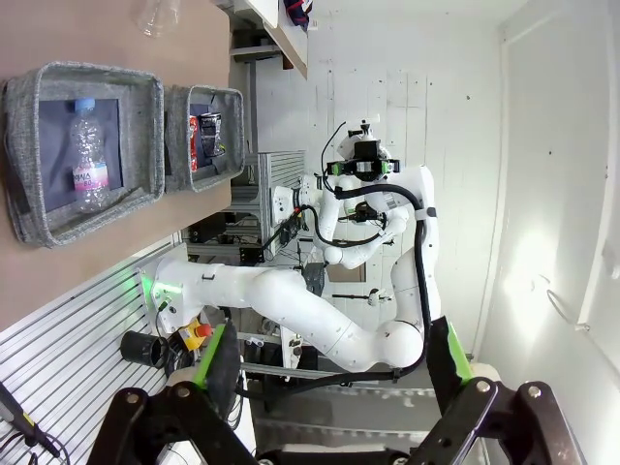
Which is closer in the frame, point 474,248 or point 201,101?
point 201,101

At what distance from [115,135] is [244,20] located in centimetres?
307.5

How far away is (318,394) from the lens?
3.62 meters

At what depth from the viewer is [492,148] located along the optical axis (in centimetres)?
324.3

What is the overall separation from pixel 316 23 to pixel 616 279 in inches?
135.03

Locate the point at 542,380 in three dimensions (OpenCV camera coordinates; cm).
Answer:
(178.3, 110.7, 216.8)

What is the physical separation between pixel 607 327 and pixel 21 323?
8.131 feet

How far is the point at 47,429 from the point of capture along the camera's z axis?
471mm

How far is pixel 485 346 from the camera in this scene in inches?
144.52

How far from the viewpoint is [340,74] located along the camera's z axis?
10.853ft

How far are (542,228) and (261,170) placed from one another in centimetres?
220.0

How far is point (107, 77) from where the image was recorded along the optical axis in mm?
431

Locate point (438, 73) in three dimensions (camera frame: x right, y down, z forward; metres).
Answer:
(1.251, -1.663, 3.122)

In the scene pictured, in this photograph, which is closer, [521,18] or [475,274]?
[521,18]

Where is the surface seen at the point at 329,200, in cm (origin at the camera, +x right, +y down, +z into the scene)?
(8.8, -21.4, 196.0)

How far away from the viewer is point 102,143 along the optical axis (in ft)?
1.45

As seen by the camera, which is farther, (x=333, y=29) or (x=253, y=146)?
(x=253, y=146)

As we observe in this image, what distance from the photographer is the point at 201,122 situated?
31.88 inches

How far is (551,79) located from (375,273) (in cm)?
262.3

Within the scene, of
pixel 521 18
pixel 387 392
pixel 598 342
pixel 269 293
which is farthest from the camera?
pixel 387 392

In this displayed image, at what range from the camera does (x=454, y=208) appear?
3.52 m

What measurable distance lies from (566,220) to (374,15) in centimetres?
263.7

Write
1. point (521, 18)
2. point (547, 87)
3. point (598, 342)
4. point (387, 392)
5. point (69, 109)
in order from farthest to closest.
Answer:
1. point (387, 392)
2. point (521, 18)
3. point (547, 87)
4. point (598, 342)
5. point (69, 109)
